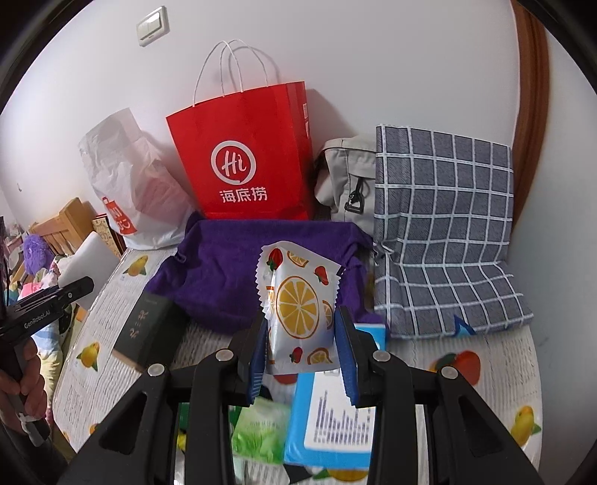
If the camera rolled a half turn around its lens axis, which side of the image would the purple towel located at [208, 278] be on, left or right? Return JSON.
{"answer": "right"}
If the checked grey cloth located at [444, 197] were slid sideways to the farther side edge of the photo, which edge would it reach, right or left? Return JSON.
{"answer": "left"}
